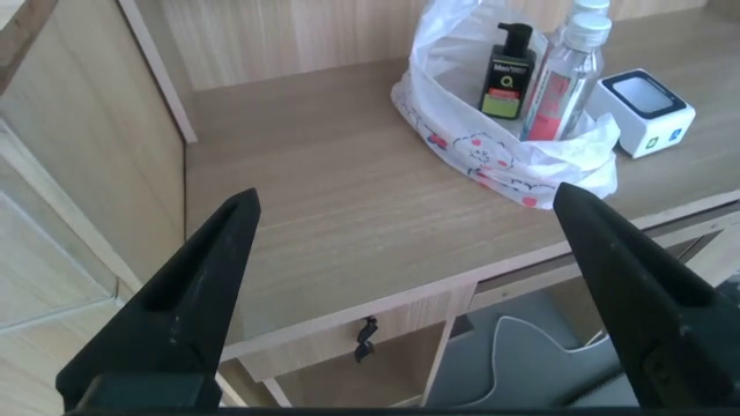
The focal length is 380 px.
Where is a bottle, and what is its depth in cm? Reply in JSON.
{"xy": [571, 68], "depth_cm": 38.3}
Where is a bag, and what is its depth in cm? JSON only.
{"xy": [523, 168], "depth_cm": 41.4}
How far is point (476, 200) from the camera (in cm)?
46.5
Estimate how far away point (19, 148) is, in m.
0.184
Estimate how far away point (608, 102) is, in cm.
51.4
